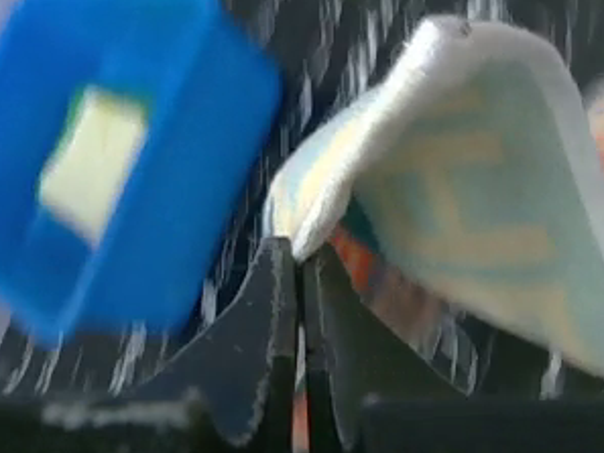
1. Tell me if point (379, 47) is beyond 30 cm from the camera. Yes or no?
Yes
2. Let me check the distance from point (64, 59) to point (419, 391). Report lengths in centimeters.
~90.2 cm
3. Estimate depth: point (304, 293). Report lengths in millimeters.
117 mm.
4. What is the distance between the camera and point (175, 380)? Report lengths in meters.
It's 0.084 m away.
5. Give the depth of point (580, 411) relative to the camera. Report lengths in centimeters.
It's about 3.5 cm away.
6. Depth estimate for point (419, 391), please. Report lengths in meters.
Roughly 0.083 m.
